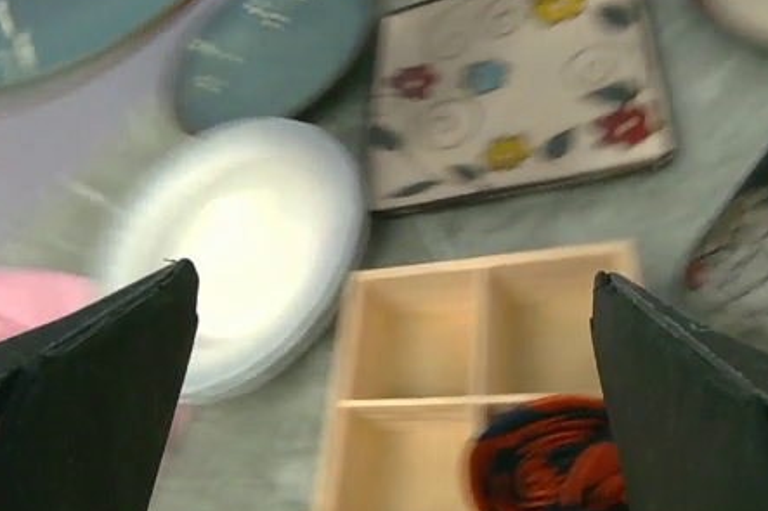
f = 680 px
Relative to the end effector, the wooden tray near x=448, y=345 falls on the right.
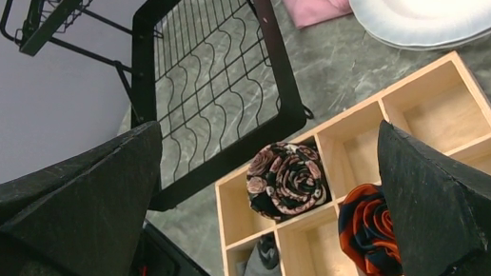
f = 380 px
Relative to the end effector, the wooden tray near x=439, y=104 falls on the right.
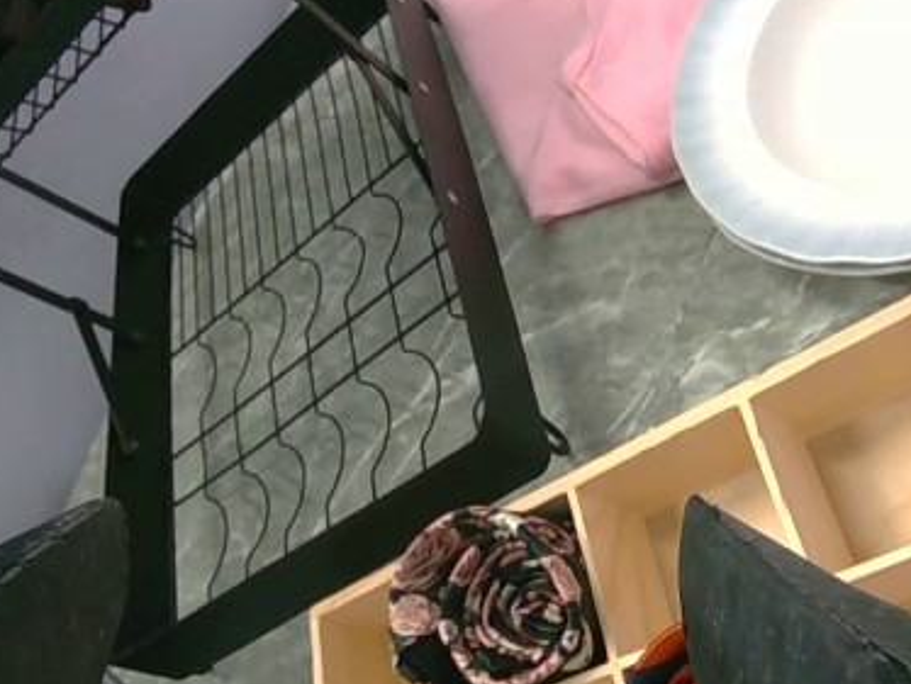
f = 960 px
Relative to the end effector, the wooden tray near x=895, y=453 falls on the right.
